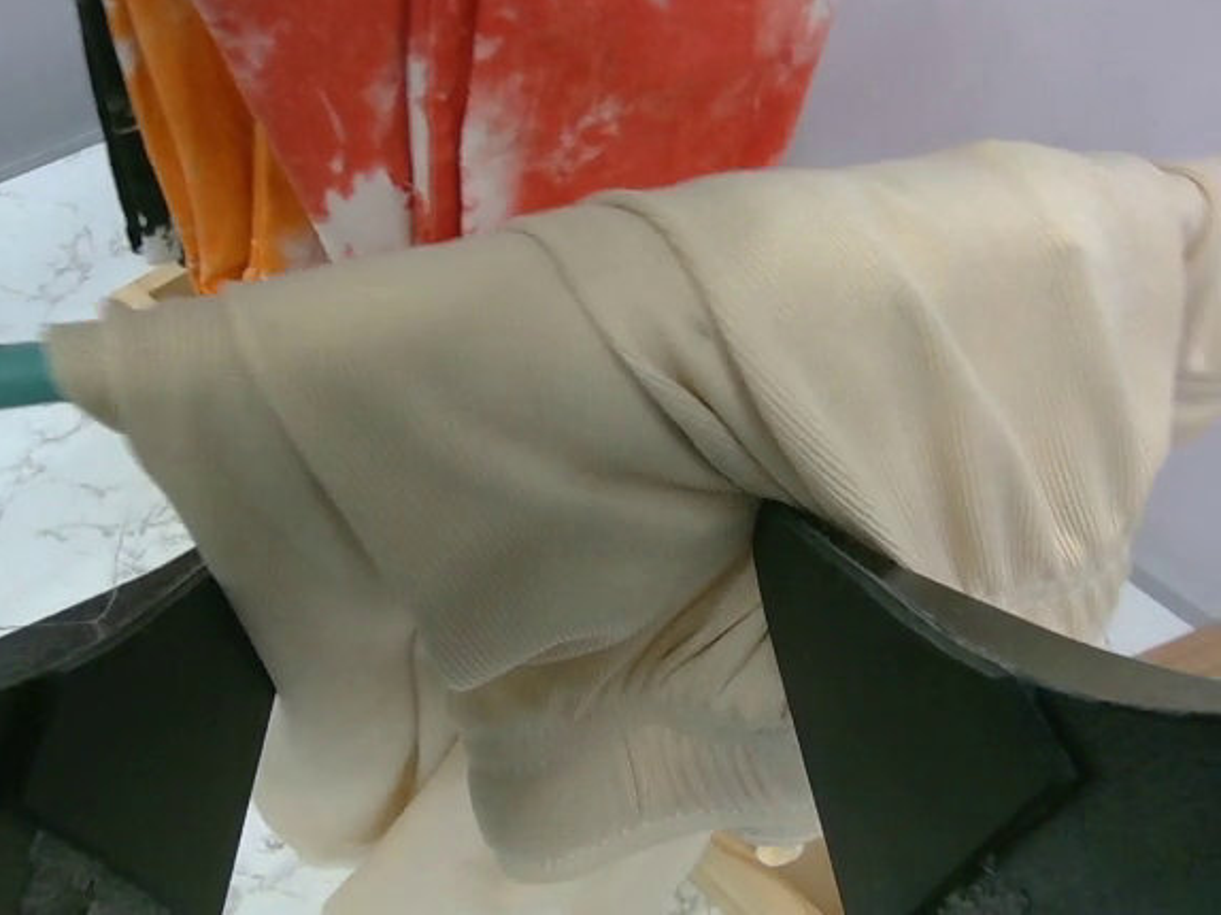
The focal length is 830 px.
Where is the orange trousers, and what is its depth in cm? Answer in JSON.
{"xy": [366, 73], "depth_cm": 24.3}
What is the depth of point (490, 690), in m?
0.130
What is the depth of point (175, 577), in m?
0.106
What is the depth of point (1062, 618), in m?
0.136
